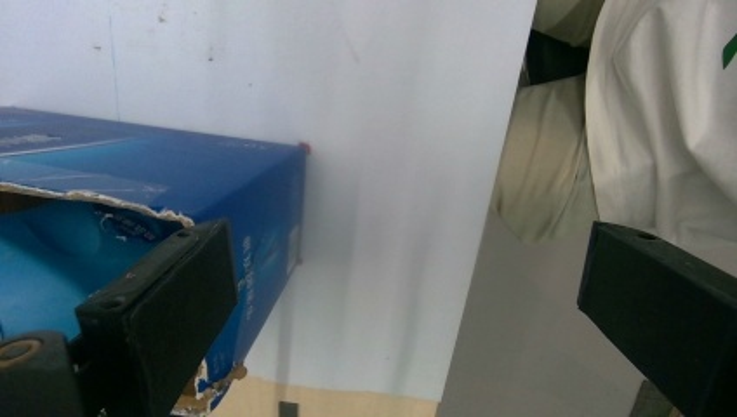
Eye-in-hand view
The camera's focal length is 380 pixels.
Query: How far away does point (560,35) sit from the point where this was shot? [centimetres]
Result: 40.9
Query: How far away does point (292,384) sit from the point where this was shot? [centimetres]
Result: 36.6
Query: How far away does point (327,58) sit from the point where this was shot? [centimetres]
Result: 27.2
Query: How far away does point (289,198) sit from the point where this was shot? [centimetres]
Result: 26.6
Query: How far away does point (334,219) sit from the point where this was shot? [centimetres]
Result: 31.0
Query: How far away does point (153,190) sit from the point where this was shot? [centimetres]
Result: 16.2
